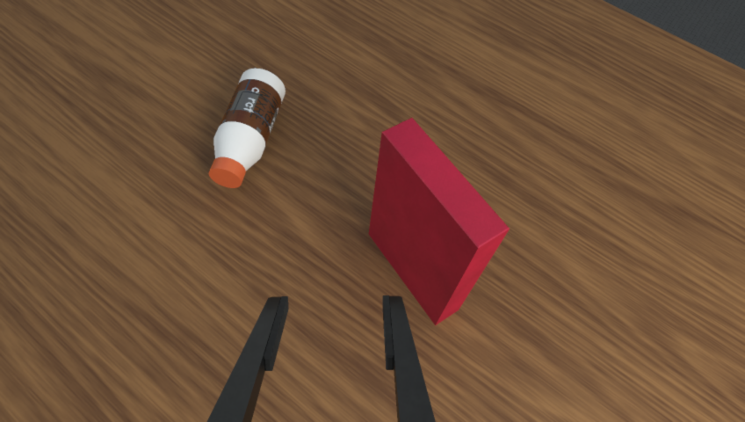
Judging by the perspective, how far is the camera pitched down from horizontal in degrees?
59°

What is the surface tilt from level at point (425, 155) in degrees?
0°

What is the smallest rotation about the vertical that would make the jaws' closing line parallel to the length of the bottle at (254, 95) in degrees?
79°

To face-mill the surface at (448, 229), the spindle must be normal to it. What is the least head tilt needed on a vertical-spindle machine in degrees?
90°

